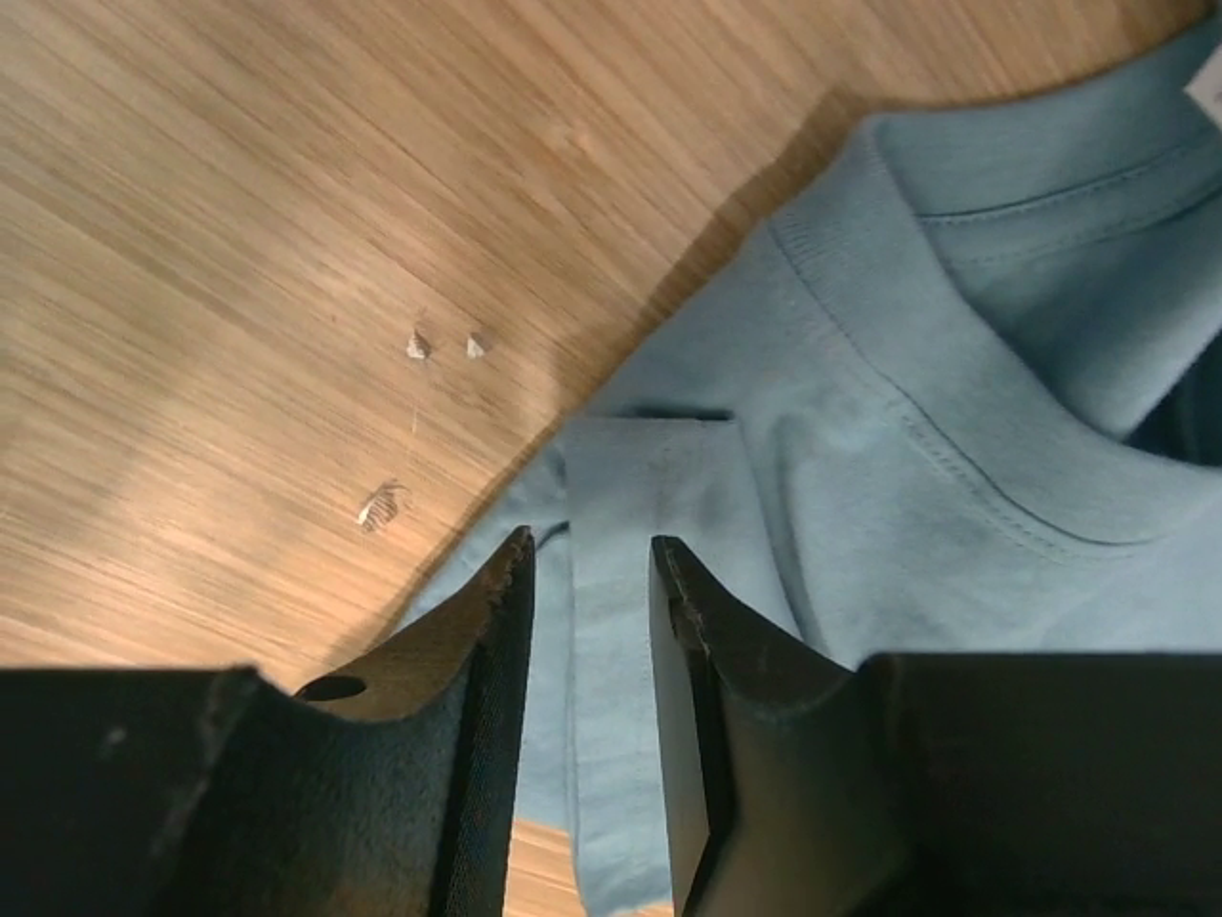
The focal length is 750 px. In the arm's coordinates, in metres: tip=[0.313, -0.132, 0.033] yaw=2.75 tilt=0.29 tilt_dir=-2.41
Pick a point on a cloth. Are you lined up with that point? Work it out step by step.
Cloth: at (927, 425)
Where the gripper would land: (586, 502)
Gap right in the image ≈ 0.068 m
Gap up in the image ≈ 0.022 m
Image right, in the arm's axes = (cos(yaw), sin(yaw)) = (cos(2.75), sin(2.75)) = (-0.924, 0.382)
Image up, in the arm's axes = (-sin(yaw), cos(yaw)) = (-0.382, -0.924)
Move = gap right × image right + gap up × image up = 0.068 × (-0.924, 0.382) + 0.022 × (-0.382, -0.924) = (-0.071, 0.006) m
Goal = tip + move = (0.313, -0.132) + (-0.071, 0.006) = (0.242, -0.126) m
Length of the move = √((-0.071)² + 0.006²) = 0.071 m
Lined up (within 0.02 m)? 0.071 ≥ 0.02, so no
